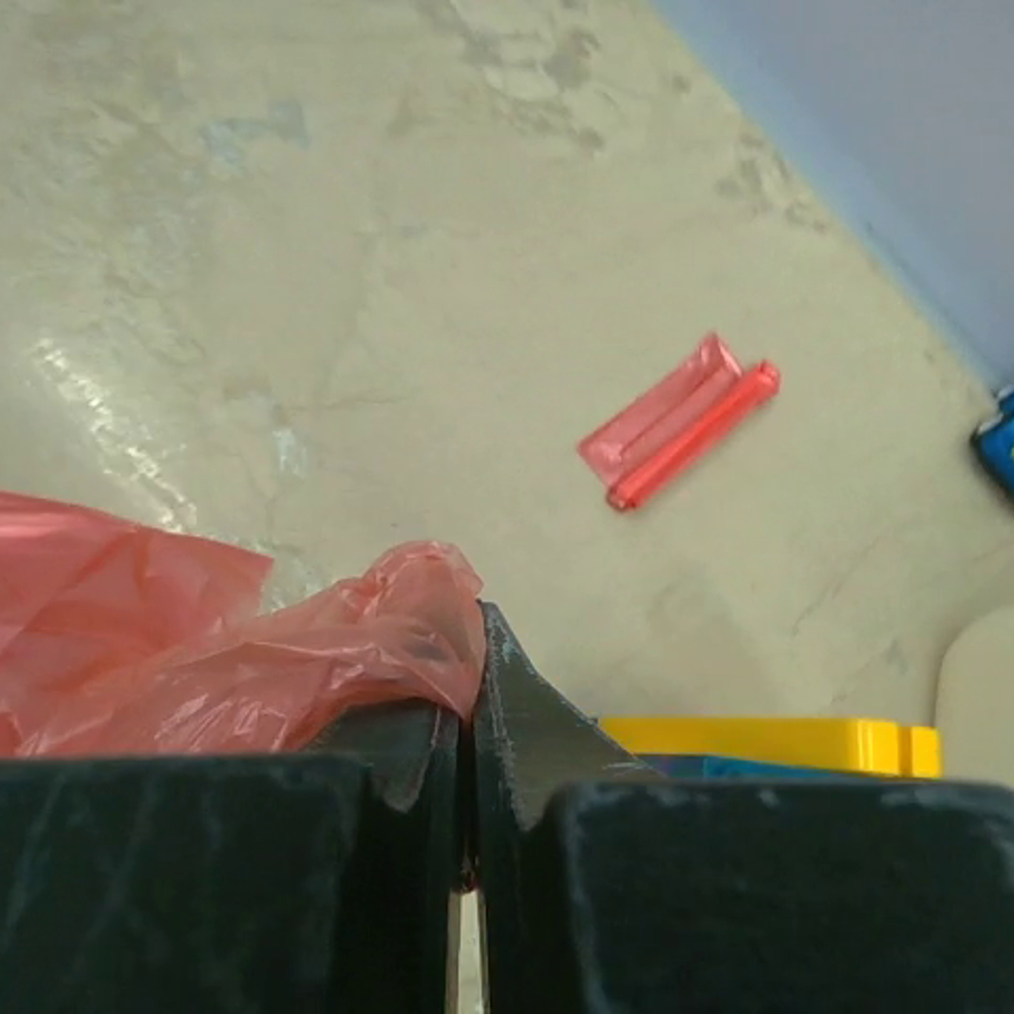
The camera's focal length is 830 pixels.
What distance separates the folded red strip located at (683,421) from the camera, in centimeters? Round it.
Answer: The depth is 43 centimeters.
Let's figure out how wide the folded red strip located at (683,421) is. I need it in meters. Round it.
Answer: Best guess: 0.04 meters.
